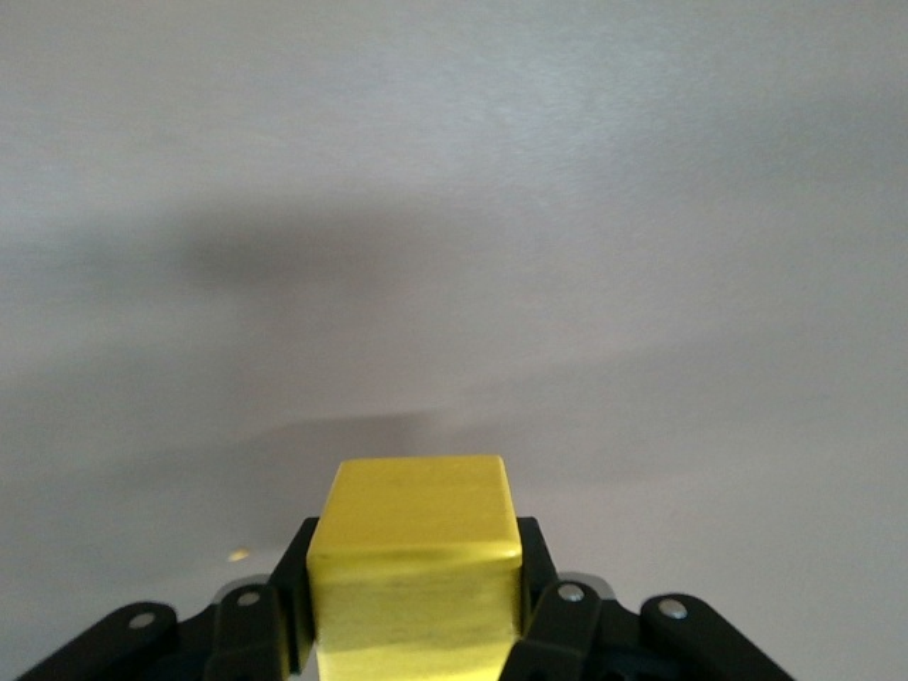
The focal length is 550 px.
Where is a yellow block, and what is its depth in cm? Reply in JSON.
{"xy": [414, 549], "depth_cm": 13.0}
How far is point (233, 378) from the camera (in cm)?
21.5
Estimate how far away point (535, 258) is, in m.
0.214
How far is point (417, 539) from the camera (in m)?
0.133
